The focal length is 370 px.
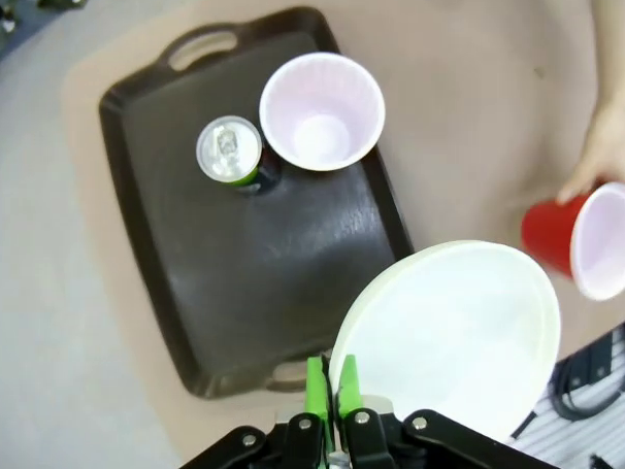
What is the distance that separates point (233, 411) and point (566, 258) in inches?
15.68

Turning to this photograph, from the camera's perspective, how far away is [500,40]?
375 mm

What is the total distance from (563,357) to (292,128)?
0.434m

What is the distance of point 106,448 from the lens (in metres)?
1.214

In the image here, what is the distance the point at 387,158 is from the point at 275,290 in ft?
0.610

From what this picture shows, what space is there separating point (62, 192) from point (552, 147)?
1.519 metres

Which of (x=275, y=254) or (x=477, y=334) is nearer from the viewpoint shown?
(x=477, y=334)

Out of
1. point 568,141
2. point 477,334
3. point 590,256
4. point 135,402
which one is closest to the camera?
point 477,334

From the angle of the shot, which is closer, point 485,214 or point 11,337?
point 485,214

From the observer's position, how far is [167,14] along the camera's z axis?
397 millimetres

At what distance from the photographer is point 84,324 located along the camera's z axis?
1189 millimetres

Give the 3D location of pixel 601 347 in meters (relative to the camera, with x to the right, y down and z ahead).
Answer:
(0.518, 0.203, 0.505)

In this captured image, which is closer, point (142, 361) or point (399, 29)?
point (399, 29)

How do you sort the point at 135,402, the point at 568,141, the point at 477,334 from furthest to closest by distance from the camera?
the point at 135,402
the point at 568,141
the point at 477,334

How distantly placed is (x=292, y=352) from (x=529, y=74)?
436 mm

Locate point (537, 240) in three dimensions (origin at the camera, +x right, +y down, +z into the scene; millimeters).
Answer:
(228, 6, 331)

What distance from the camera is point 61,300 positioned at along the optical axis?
119.7cm

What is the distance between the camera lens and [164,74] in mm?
390

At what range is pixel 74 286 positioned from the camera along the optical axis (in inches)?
46.98

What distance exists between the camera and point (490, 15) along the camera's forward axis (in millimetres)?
375

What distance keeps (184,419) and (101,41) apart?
1.535 m

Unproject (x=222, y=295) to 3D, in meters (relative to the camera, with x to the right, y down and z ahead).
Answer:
(-0.101, 0.068, 0.405)

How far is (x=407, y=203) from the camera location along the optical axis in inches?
15.39
